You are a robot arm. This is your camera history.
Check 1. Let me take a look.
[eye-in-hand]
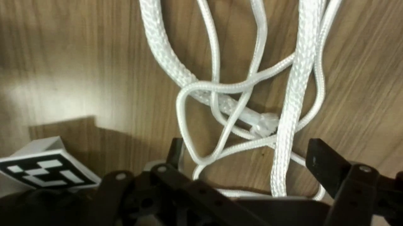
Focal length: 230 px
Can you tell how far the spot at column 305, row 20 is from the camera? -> 0.158 metres
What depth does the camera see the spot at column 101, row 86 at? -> 0.184 metres
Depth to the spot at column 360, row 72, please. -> 0.182 metres
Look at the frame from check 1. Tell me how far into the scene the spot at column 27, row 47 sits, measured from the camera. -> 0.170 metres
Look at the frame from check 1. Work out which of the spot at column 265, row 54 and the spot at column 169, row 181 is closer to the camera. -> the spot at column 169, row 181
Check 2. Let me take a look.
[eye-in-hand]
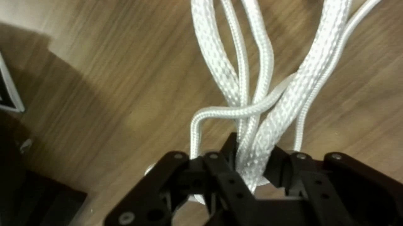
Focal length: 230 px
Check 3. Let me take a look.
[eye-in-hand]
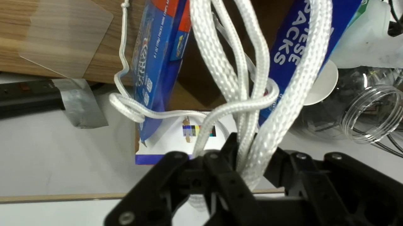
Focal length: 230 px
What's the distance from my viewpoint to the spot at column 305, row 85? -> 0.132 metres
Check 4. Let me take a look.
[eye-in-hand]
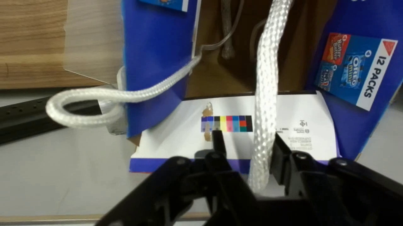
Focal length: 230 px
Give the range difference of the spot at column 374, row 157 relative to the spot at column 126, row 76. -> 0.130 metres
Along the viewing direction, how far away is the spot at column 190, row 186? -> 0.111 metres
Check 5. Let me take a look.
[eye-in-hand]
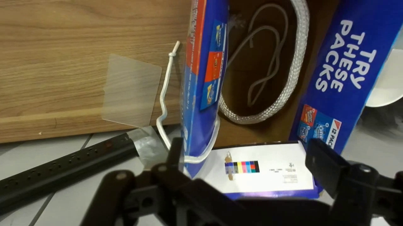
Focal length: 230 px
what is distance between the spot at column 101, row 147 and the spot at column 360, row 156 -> 0.446 metres
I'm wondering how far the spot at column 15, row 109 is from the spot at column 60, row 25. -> 0.190 metres
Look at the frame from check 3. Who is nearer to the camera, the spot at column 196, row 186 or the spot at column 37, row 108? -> the spot at column 196, row 186
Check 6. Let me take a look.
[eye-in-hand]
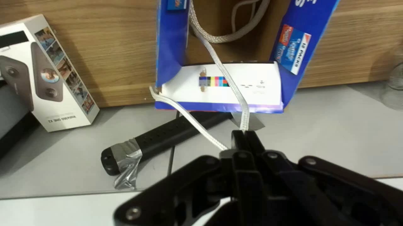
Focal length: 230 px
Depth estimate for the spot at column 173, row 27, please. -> 0.243 metres
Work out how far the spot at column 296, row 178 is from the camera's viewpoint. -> 0.099 metres
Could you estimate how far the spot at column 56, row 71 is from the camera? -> 0.445 metres
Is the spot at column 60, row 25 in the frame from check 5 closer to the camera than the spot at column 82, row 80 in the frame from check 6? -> yes
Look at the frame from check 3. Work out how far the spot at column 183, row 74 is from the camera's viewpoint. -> 0.442 metres
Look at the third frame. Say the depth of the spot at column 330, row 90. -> 0.416 metres
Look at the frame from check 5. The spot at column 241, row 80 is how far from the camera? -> 0.434 metres
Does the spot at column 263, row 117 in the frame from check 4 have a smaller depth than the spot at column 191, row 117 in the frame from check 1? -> yes
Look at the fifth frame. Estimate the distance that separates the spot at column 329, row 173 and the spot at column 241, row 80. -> 0.318 metres
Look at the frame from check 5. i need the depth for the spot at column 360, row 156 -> 0.396 metres
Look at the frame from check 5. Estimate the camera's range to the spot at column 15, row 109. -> 0.431 metres
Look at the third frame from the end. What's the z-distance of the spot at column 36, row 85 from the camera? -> 0.374 metres
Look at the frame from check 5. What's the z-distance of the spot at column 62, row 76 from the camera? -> 0.410 metres
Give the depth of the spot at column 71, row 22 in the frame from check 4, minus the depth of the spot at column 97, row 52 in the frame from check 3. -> -0.056 metres
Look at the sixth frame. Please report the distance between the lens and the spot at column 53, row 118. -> 0.510 metres
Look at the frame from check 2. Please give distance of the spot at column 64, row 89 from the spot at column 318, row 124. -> 0.237 metres
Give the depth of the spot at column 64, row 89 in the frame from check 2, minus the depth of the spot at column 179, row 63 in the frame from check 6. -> -0.091 metres
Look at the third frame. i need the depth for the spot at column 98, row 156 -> 0.302 metres
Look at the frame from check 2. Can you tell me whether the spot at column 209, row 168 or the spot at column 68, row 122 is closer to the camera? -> the spot at column 209, row 168
